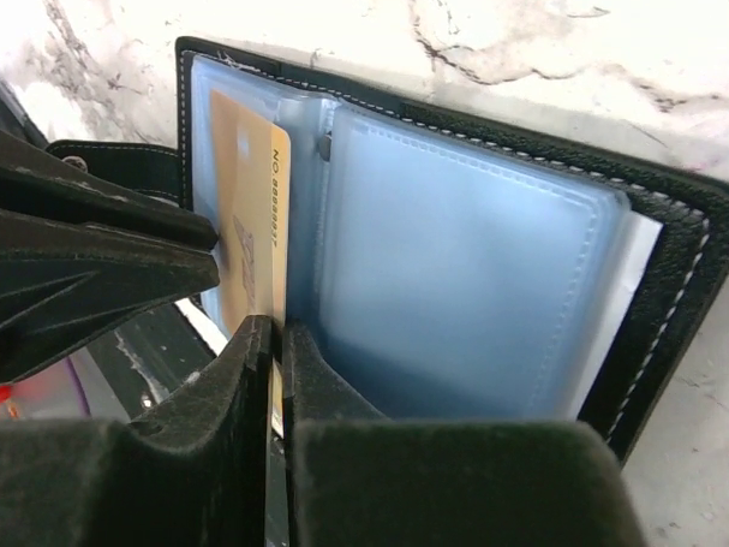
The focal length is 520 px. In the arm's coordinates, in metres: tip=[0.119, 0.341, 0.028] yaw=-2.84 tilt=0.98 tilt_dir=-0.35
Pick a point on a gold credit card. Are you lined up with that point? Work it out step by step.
Gold credit card: pixel (250, 138)
Where the gripper would land, going straight down: (317, 312)
Error right in the image ≈ -0.009 m
Error up in the image ≈ 0.051 m
Image right, in the arm's axes = (cos(yaw), sin(yaw)) = (cos(-2.84), sin(-2.84)) = (-0.955, -0.297)
Image up, in the arm's axes = (-sin(yaw), cos(yaw)) = (0.297, -0.955)
Move = error right × image right + error up × image up = -0.009 × (-0.955, -0.297) + 0.051 × (0.297, -0.955) = (0.024, -0.046) m
New position = tip + move = (0.119, 0.341) + (0.024, -0.046) = (0.143, 0.295) m
Length of the move = √(0.024² + (-0.046)²) = 0.052 m
Lined up (within 0.02 m)? 0.052 ≥ 0.02, so no
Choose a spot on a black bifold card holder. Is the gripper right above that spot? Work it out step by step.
Black bifold card holder: pixel (512, 257)
Where the gripper would land, going straight down: (317, 312)
Error right in the image ≈ 0.063 m
Error up in the image ≈ 0.036 m
Image right, in the arm's axes = (cos(yaw), sin(yaw)) = (cos(-2.84), sin(-2.84)) = (-0.955, -0.297)
Image up, in the arm's axes = (-sin(yaw), cos(yaw)) = (0.297, -0.955)
Move = error right × image right + error up × image up = 0.063 × (-0.955, -0.297) + 0.036 × (0.297, -0.955) = (-0.049, -0.053) m
New position = tip + move = (0.119, 0.341) + (-0.049, -0.053) = (0.070, 0.288) m
Length of the move = √((-0.049)² + (-0.053)²) = 0.072 m
Lined up (within 0.02 m)? 0.072 ≥ 0.02, so no
